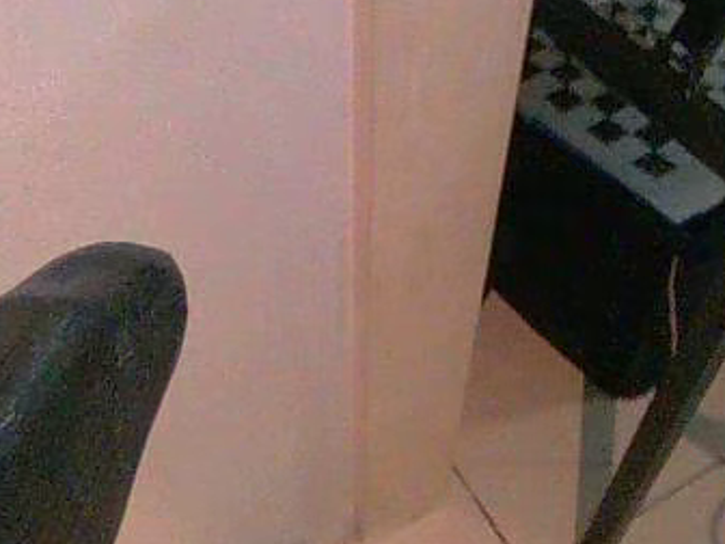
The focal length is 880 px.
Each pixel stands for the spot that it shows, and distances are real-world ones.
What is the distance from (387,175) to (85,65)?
7.64 inches

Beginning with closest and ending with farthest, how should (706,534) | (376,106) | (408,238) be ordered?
(376,106), (408,238), (706,534)

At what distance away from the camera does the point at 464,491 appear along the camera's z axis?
911 millimetres

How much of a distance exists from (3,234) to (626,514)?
59.3 centimetres

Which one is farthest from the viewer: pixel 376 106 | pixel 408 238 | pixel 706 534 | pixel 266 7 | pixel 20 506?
pixel 706 534

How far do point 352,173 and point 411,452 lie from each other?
39.4cm

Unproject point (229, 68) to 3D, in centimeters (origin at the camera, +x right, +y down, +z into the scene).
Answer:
(-6.0, -9.3, 39.5)

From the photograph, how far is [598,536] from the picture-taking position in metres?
0.819

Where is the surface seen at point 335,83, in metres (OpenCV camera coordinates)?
(-0.013, -0.094, 0.432)

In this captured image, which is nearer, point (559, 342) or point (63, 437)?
point (63, 437)

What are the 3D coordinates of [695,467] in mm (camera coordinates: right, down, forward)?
(350, 204, 924)

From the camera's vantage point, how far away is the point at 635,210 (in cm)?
85.3

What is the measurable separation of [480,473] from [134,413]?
2.847 feet

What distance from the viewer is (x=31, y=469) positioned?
2.66 inches

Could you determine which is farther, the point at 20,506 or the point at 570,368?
the point at 570,368

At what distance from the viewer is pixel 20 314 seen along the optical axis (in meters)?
0.079

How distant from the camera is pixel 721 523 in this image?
887 millimetres

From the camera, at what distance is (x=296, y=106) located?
43.2 centimetres

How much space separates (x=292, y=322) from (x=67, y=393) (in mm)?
495

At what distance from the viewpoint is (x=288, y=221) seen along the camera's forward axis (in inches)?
19.40

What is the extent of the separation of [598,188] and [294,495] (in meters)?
0.415

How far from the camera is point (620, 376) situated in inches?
37.49

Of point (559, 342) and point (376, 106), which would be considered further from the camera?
point (559, 342)
